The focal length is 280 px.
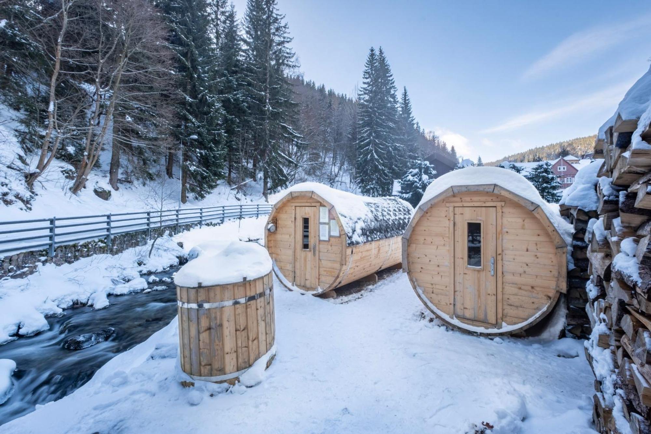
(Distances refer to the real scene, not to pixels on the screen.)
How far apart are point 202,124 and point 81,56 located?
5.60 meters

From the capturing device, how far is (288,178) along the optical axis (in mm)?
22531

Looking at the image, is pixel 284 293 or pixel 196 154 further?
pixel 196 154

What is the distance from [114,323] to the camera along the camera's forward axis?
624 cm

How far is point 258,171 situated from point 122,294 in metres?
16.8

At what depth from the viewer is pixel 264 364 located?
3756mm

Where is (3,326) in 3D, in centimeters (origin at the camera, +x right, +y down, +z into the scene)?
(-637, 216, 556)

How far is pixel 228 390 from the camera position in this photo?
3.41 metres

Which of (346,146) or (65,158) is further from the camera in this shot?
(346,146)

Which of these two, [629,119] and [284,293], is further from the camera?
[284,293]

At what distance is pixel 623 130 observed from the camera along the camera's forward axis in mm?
2100

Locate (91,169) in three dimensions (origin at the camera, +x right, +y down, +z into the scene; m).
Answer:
(-11.90, -2.42, 14.32)

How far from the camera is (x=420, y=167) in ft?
61.1

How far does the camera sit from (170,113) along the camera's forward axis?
14727 mm

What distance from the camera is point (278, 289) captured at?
7480mm

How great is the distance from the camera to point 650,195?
1.76 metres

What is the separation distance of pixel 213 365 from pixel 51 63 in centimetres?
1452

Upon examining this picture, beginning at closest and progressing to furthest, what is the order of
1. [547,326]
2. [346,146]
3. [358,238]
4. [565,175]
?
[547,326], [358,238], [346,146], [565,175]

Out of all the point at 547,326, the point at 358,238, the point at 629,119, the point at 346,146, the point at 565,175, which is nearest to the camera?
the point at 629,119

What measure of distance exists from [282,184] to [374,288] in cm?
1542

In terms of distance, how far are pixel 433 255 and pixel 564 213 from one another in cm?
216

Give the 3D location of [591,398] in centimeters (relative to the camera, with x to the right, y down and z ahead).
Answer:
(294, 201, 311)

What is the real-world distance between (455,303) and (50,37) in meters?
16.7
